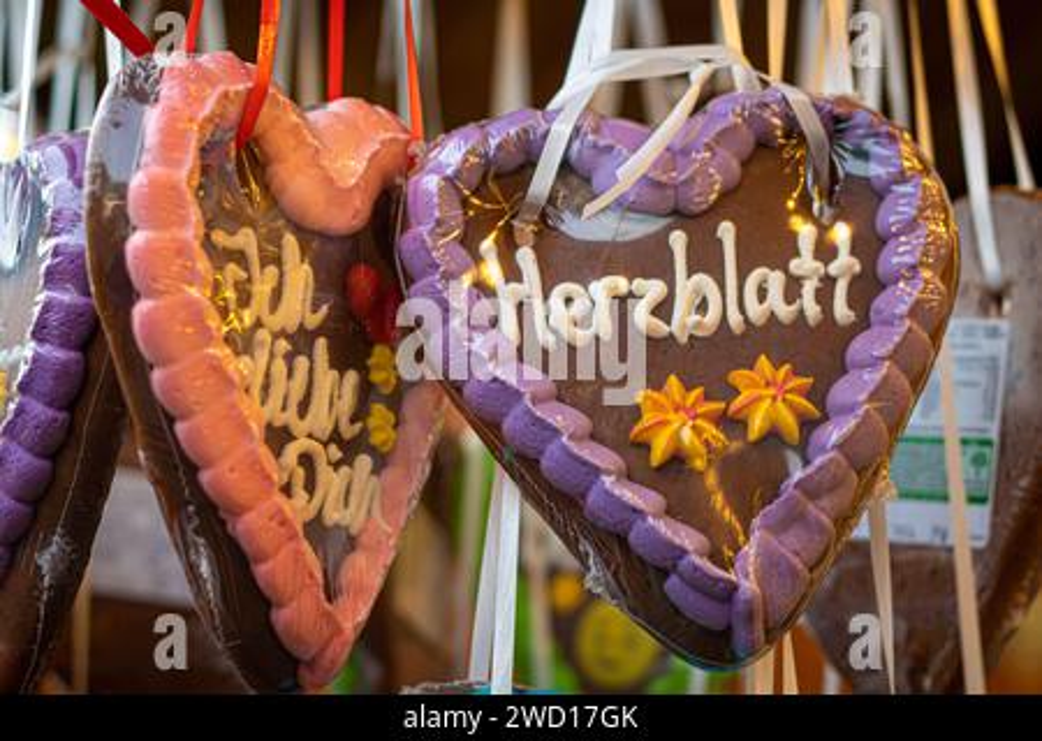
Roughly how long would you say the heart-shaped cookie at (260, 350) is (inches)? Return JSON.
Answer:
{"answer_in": 6.4}
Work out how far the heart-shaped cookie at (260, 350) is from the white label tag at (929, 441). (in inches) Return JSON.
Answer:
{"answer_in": 11.8}
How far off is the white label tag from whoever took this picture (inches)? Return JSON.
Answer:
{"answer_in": 29.5}
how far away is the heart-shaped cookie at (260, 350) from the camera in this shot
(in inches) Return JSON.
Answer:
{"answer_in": 21.3}
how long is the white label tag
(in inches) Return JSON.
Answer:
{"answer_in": 3.3}
